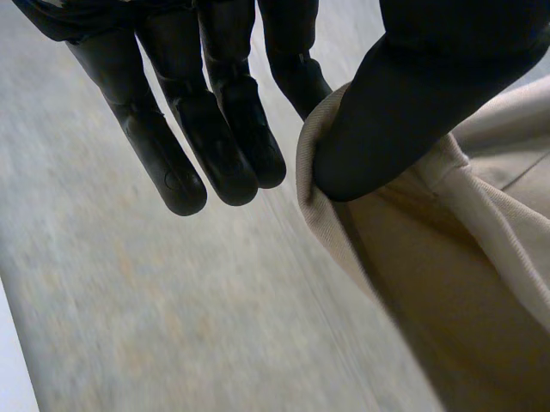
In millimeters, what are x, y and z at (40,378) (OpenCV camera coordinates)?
(-440, 318, 627)

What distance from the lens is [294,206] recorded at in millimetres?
785

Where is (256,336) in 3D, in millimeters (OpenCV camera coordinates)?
(-40, 267, 701)

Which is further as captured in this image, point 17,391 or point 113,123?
point 113,123

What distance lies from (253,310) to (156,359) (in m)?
0.211

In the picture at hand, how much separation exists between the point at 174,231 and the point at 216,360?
28.2 cm

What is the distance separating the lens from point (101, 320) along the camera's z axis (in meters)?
0.669

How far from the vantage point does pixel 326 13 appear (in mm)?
909

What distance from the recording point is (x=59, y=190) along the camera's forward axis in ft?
2.356

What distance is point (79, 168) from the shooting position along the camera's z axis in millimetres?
733

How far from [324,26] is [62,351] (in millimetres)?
972

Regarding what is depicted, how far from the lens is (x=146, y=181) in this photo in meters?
0.747

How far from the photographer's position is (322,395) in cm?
68.6

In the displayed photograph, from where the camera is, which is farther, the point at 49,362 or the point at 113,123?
the point at 113,123

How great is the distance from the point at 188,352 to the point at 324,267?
0.335m

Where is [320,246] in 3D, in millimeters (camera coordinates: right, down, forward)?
(103, 86, 769)

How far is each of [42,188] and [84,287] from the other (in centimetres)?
23.3

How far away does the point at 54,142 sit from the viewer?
73.6cm

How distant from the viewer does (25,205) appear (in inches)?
27.61

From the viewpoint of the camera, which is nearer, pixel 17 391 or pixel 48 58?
pixel 17 391

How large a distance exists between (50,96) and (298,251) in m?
0.660
